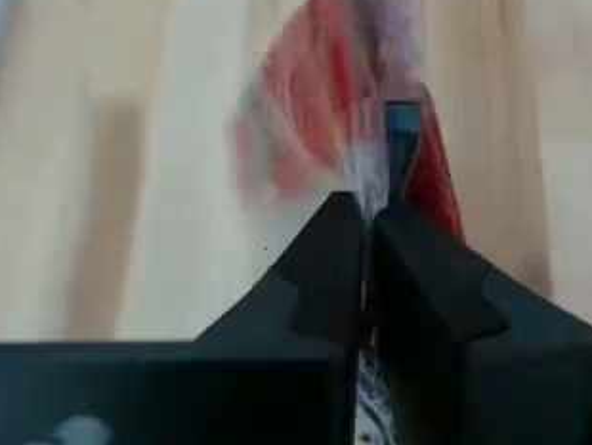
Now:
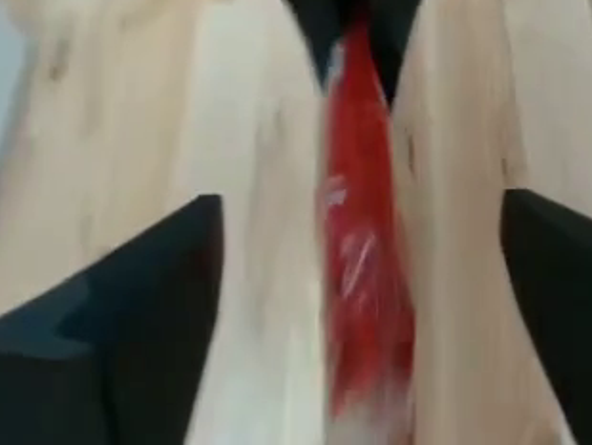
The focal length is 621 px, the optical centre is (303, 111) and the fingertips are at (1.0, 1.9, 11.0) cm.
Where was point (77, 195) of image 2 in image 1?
[74, 52]
